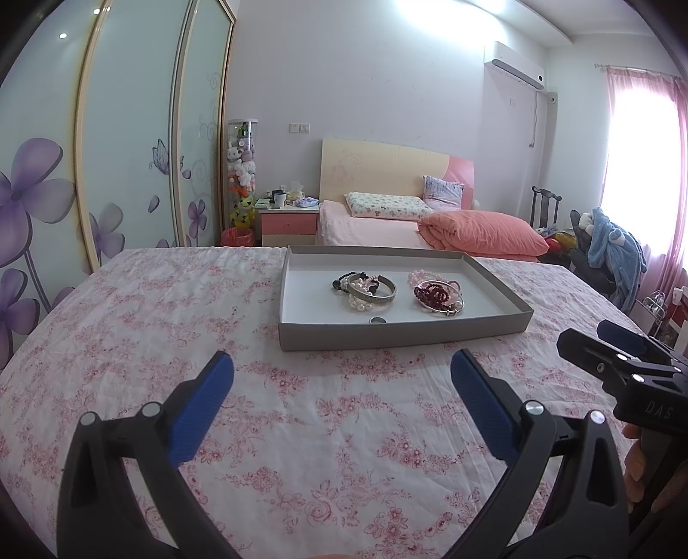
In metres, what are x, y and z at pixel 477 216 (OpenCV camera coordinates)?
(0.756, -0.359, 1.315)

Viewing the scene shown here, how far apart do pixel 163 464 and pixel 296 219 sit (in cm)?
198.2

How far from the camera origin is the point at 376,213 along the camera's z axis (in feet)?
6.013

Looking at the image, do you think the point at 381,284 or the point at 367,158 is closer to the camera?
the point at 381,284

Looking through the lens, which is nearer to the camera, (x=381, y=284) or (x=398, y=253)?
(x=381, y=284)

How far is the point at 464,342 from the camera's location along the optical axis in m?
0.280

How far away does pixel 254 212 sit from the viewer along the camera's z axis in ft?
6.418

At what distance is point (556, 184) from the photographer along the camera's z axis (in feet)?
6.903

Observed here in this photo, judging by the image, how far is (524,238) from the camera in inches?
47.45

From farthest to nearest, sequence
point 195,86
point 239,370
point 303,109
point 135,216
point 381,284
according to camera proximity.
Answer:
point 303,109 > point 195,86 > point 135,216 > point 381,284 > point 239,370

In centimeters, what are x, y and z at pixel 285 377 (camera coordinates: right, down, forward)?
(-5.1, 8.6, 22.0)

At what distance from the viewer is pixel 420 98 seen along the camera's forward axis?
188.8 centimetres

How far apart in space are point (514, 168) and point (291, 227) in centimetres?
246.6

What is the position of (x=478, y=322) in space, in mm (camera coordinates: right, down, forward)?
(153, 47, 268)

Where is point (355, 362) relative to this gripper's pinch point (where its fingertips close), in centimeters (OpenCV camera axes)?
(1.2, 4.4, 11.7)

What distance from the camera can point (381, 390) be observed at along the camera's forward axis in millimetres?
217

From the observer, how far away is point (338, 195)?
215.2cm

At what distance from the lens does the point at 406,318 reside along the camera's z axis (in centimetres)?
31.6

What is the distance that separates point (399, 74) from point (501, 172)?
146.7 centimetres

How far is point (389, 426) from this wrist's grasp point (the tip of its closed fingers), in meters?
0.103

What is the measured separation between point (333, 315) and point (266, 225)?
177.4cm

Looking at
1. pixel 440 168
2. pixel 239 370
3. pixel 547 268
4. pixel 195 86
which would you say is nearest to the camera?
pixel 239 370

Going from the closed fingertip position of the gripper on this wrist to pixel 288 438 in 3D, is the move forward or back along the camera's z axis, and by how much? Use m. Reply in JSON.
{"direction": "forward", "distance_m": 0.036}

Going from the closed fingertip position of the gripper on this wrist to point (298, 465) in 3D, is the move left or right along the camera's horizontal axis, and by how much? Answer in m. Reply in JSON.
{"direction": "left", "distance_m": 0.030}

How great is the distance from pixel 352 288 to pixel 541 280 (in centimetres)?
45.3

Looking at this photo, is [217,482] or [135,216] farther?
[135,216]

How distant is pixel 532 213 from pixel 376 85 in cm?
189.5
